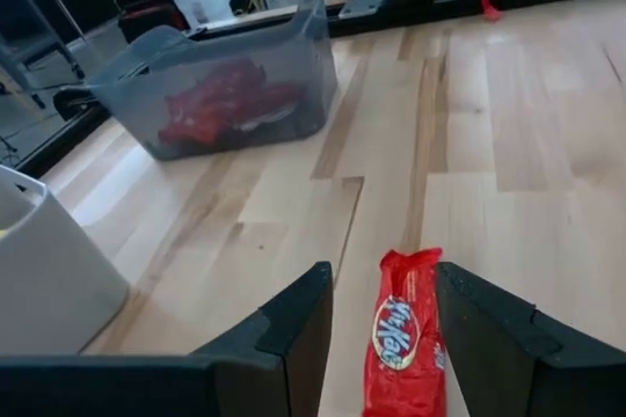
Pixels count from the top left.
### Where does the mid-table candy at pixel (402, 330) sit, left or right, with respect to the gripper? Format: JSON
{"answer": "right"}

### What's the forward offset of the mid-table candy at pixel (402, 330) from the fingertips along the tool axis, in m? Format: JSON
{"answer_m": 0.040}

